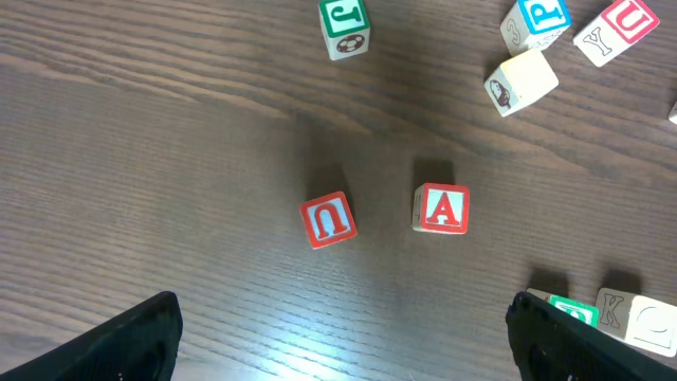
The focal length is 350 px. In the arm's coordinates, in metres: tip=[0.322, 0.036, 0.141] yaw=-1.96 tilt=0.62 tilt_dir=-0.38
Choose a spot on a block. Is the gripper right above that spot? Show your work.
Block: pixel (325, 211)
Where the gripper would land: (340, 273)
Offset right in the picture ≈ -0.010 m
Offset up in the picture ≈ 0.041 m
Picture right, in the arm's axes = (cos(yaw), sin(yaw)) = (cos(-1.96), sin(-1.96)) = (-0.379, -0.925)
Picture up, in the arm's axes = (-sin(yaw), cos(yaw)) = (0.925, -0.379)
Move = offset right · picture right + offset up · picture up = -0.010 · (-0.379, -0.925) + 0.041 · (0.925, -0.379) = (0.042, -0.006) m
New position = tip + move = (0.322, 0.036) + (0.042, -0.006) = (0.364, 0.030) m
Length of the move = √(0.042² + (-0.006)²) = 0.042 m
Lined up (within 0.02 m)? 0.042 ≥ 0.02, so no
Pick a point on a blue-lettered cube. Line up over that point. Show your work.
Blue-lettered cube: pixel (536, 21)
Where the gripper would land: (340, 273)
Offset right in the picture ≈ 0.132 m
Offset up in the picture ≈ 0.172 m
Picture right, in the arm's axes = (cos(yaw), sin(yaw)) = (cos(-1.96), sin(-1.96)) = (-0.379, -0.925)
Picture up, in the arm's axes = (-sin(yaw), cos(yaw)) = (0.925, -0.379)
Move = offset right · picture right + offset up · picture up = 0.132 · (-0.379, -0.925) + 0.172 · (0.925, -0.379) = (0.109, -0.187) m
New position = tip + move = (0.322, 0.036) + (0.109, -0.187) = (0.431, -0.151) m
Length of the move = √(0.109² + (-0.187)²) = 0.216 m
Lined up to begin with (within 0.02 m)? 0.216 ≥ 0.02, so no
